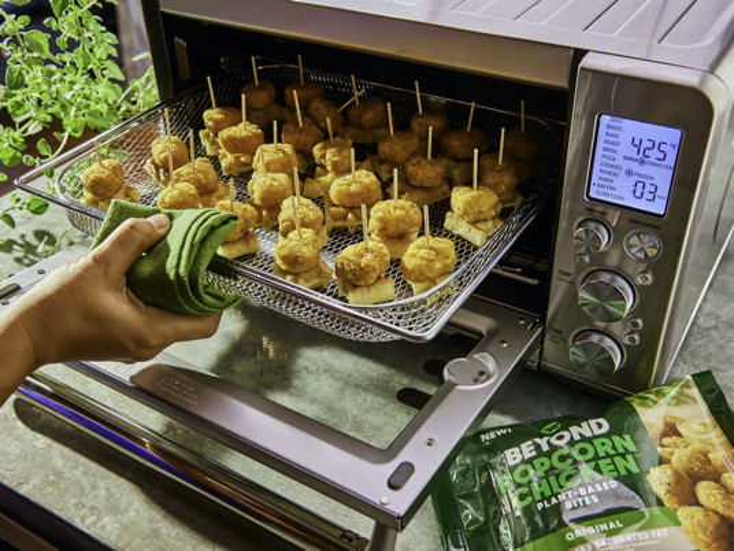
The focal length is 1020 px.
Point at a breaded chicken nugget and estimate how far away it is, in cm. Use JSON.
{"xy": [427, 259], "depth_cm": 80.2}
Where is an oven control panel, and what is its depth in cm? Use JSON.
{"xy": [629, 224], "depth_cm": 72.4}
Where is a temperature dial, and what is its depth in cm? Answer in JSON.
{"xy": [605, 296], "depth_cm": 75.2}
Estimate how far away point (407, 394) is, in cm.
84.1
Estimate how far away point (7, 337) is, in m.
0.73
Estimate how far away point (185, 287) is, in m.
0.75
